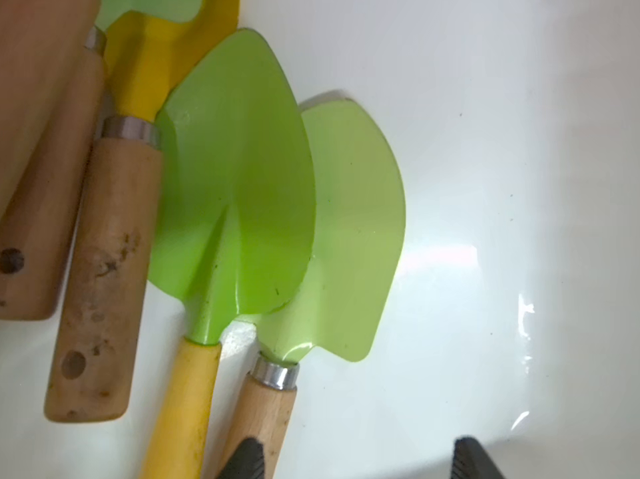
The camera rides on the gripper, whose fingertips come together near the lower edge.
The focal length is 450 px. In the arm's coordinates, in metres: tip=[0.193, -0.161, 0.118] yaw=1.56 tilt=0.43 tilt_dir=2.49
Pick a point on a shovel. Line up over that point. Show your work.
Shovel: at (329, 316)
Going straight down, the gripper lands at: (298, 316)
Offset right in the image ~ 0.013 m
Offset up in the image ~ 0.000 m
Image right, in the arm's axes = (cos(yaw), sin(yaw)) = (cos(1.56), sin(1.56)) = (0.011, 1.000)
Image up, in the arm's axes = (-sin(yaw), cos(yaw)) = (-1.000, 0.011)
Move = offset right * image right + offset up * image up = 0.013 * (0.011, 1.000) + 0.000 * (-1.000, 0.011) = (0.000, 0.013) m
Target = tip + move = (0.193, -0.161) + (0.000, 0.013) = (0.193, -0.148) m
Distance to move = sqrt(0.000**2 + 0.013**2) = 0.013 m
Lined up to begin with (within 0.02 m)? 0.013 < 0.02, so yes
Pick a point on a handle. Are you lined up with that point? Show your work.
Handle: at (94, 355)
Going straight down, the gripper lands at: (298, 316)
Offset right in the image ~ -0.063 m
Offset up in the image ~ 0.009 m, after correcting for the viewing angle (in raw pixels, the point is below the landing spot)
Image right, in the arm's axes = (cos(yaw), sin(yaw)) = (cos(1.56), sin(1.56)) = (0.011, 1.000)
Image up, in the arm's axes = (-sin(yaw), cos(yaw)) = (-1.000, 0.011)
Move = offset right * image right + offset up * image up = -0.063 * (0.011, 1.000) + 0.009 * (-1.000, 0.011) = (-0.010, -0.063) m
Target = tip + move = (0.193, -0.161) + (-0.010, -0.063) = (0.183, -0.224) m
Distance to move = sqrt((-0.010)**2 + (-0.063)**2) = 0.064 m
Lined up (within 0.02 m)? 0.064 >= 0.02, so no
